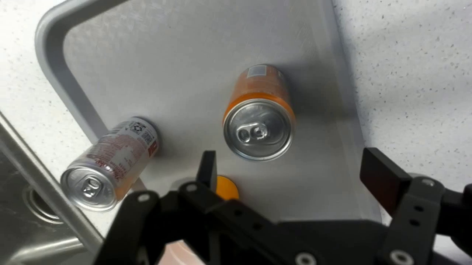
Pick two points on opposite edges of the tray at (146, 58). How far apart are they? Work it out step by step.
True size ≈ 32.4 cm
Opposite edges: (69, 110), (356, 110)
Size in the image = 356 - 69 = 287 px
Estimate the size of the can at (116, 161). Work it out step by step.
True size ≈ 11.1 cm
Opposite edges: (73, 203), (152, 127)
Size in the image = √((152 - 73)² + (203 - 127)²) = 110 px
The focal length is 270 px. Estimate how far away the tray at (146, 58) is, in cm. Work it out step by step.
Depth = focal length × true size / size in the image = 270 × 32.4 / 287 = 30.5 cm
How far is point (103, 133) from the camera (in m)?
0.34
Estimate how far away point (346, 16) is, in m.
0.26
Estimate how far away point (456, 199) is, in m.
0.11
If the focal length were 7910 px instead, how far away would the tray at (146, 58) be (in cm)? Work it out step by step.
Depth = focal length × true size / size in the image = 7910 × 32.4 / 287 = 893.0 cm
